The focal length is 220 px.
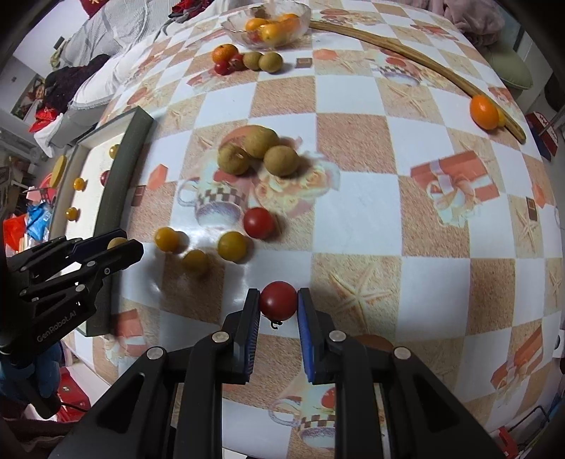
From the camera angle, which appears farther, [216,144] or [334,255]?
[216,144]

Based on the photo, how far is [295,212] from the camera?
161mm

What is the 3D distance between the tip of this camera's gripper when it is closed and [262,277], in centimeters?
3.3

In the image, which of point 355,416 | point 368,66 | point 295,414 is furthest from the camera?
point 368,66

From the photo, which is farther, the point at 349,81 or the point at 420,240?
the point at 349,81

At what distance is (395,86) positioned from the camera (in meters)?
0.161

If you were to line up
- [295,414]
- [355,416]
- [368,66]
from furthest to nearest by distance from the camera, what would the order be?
[368,66] → [295,414] → [355,416]

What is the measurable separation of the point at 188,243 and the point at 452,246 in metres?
0.218

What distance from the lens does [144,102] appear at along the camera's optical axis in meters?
0.255

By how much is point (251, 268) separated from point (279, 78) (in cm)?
20.6

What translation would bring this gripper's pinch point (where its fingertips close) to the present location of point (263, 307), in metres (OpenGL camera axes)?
(-0.008, 0.001, 0.019)

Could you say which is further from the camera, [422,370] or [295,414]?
[295,414]

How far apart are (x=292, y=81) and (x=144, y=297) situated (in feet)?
0.895

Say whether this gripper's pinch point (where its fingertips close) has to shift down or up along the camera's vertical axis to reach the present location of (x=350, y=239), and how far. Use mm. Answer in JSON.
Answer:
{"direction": "up", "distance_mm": 38}

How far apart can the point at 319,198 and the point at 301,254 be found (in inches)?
1.73

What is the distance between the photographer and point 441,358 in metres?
0.113

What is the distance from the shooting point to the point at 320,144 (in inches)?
6.57

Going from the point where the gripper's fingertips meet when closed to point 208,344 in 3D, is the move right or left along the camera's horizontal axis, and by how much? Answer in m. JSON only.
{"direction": "left", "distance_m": 0.026}

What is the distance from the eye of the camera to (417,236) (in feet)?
0.447

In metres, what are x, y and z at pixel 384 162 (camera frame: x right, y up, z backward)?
(0.086, 0.063, -0.151)

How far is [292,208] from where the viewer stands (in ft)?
0.532

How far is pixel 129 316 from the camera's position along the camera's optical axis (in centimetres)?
18.2

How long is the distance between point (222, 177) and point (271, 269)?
91 millimetres

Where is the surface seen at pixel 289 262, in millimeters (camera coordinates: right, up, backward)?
(9, -16, -155)

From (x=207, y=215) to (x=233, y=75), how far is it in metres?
0.193

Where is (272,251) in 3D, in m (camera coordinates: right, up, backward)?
(-0.003, -0.008, -0.160)

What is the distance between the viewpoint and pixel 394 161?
0.490 feet
